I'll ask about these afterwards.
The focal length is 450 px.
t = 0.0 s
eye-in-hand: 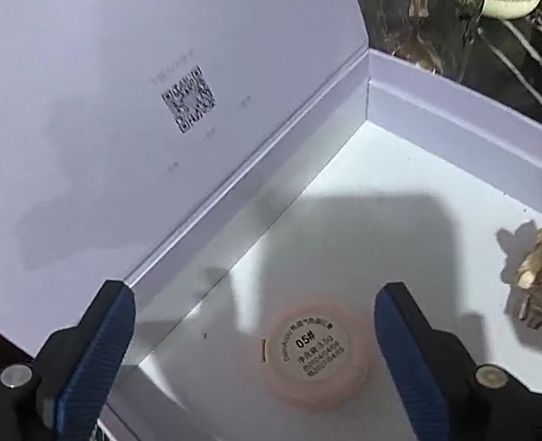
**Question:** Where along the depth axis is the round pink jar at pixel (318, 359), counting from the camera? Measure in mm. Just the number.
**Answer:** 173

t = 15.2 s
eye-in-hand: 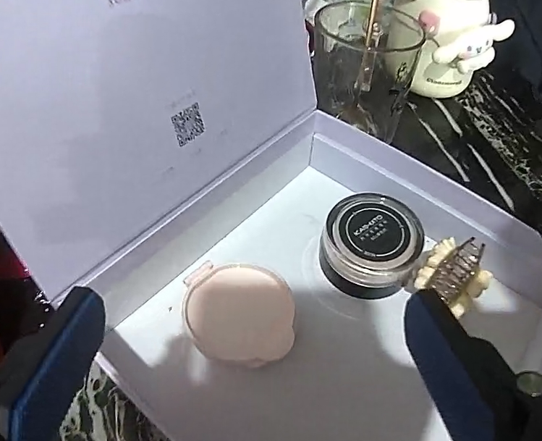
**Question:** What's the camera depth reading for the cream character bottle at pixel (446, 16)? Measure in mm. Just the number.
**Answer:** 339

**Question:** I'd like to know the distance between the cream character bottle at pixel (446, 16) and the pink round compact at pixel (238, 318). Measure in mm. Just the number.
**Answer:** 307

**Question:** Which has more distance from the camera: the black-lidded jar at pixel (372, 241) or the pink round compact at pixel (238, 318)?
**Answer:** black-lidded jar

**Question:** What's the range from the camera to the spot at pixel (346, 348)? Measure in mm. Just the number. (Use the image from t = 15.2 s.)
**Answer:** 253

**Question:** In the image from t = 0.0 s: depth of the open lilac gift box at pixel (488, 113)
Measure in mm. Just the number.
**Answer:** 195

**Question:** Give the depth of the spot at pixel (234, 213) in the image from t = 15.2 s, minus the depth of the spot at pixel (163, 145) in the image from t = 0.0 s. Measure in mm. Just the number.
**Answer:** 132

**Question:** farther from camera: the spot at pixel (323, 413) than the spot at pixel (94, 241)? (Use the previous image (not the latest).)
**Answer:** Yes

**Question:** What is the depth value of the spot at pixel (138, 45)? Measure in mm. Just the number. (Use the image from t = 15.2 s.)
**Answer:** 192

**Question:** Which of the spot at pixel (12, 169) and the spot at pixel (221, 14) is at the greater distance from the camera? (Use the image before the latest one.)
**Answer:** spot at pixel (221, 14)

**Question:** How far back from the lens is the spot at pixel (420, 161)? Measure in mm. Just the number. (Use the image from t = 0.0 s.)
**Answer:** 238

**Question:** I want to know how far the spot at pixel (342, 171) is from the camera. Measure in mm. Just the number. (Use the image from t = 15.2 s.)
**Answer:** 322

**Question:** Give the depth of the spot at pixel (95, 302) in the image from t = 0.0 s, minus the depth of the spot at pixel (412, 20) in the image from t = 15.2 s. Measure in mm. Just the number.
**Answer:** -240

